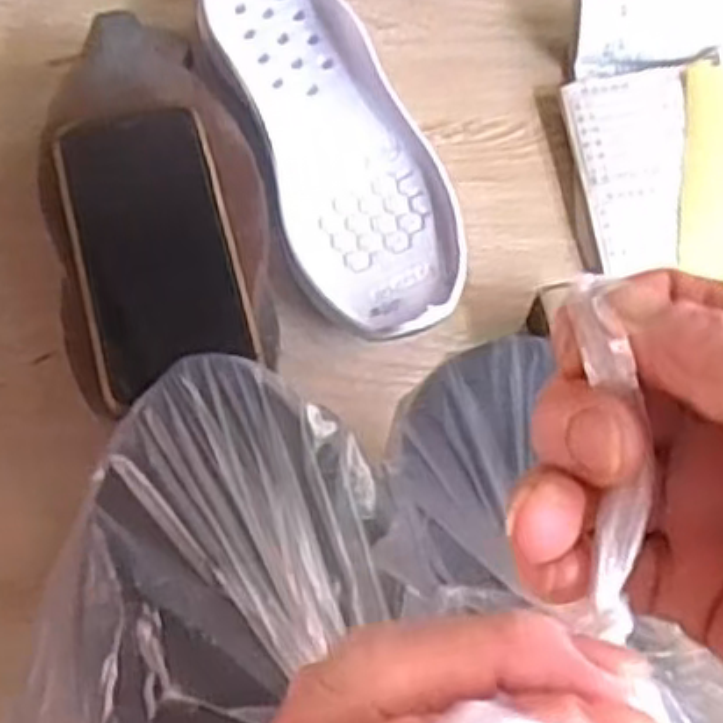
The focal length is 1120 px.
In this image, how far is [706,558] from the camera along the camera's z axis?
0.256 meters

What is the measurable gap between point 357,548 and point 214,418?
0.205 feet

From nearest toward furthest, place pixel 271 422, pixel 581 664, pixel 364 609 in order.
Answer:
pixel 581 664, pixel 364 609, pixel 271 422

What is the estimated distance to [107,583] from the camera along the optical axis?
316 mm

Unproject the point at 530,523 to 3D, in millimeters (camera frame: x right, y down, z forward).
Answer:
(35, 33, 228)

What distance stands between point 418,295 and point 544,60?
0.659ft

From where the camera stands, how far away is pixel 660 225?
644 millimetres

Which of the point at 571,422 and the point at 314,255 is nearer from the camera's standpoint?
the point at 571,422

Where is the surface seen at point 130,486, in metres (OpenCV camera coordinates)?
(-0.069, 0.037, 0.333)

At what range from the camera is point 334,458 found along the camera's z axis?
33.3 cm

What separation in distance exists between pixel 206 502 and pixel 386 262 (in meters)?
0.319

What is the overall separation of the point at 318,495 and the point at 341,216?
0.339 metres

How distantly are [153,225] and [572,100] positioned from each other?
26.4 cm

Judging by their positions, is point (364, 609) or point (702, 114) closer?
point (364, 609)

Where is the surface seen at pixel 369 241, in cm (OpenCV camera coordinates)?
(0.4, -6.7, 63.1)

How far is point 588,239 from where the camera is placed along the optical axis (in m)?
0.645

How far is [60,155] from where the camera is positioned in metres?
0.590

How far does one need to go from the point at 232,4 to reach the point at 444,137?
0.148m

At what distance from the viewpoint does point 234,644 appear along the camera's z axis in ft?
0.981

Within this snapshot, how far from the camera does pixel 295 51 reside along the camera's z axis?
2.197ft

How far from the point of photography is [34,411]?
595 mm

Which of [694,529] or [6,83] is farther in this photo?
[6,83]

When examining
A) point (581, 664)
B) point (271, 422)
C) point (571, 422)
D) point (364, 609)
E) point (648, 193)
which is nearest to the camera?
point (581, 664)
